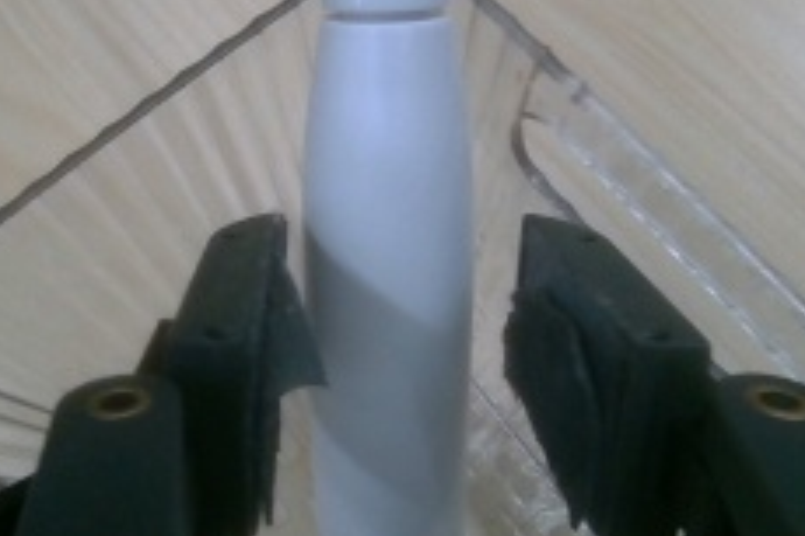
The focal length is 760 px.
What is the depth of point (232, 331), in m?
0.074
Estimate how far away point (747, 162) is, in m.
0.212
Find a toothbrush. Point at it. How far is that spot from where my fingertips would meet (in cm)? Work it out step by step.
Where the fingertips would meet: pixel (391, 268), depth ≈ 11.2 cm
Toothbrush: pixel (386, 110), depth ≈ 8.0 cm
Forward = object depth - fingertip depth = 8.0 - 11.2 = -3.2 cm
Right of the fingertips ≈ -0.3 cm
Down from the fingertips ≈ -1.8 cm
Distance = √(forward² + right² + down²) = √((-3.2)² + (-0.3)² + (-1.8)²) = 3.7 cm
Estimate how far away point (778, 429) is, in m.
0.063
